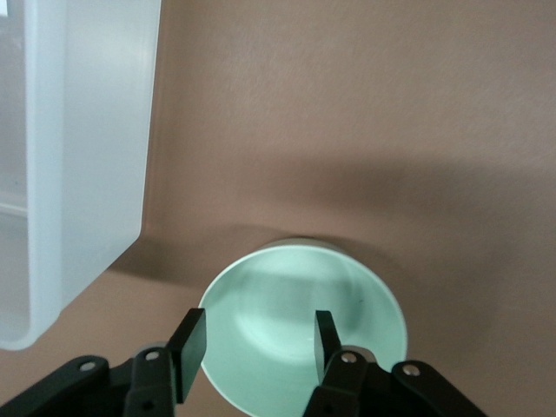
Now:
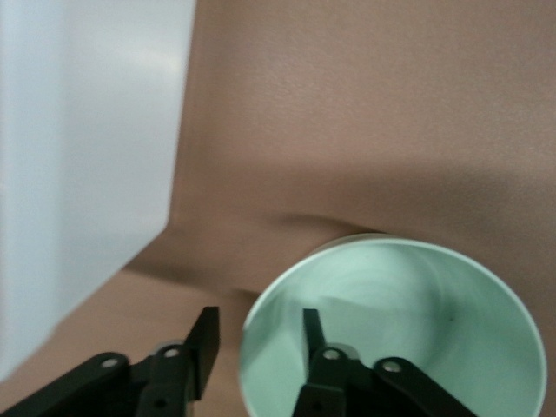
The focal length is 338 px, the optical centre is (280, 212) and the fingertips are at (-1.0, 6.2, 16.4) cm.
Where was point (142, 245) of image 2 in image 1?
[122, 251]
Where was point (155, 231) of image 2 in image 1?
[132, 239]
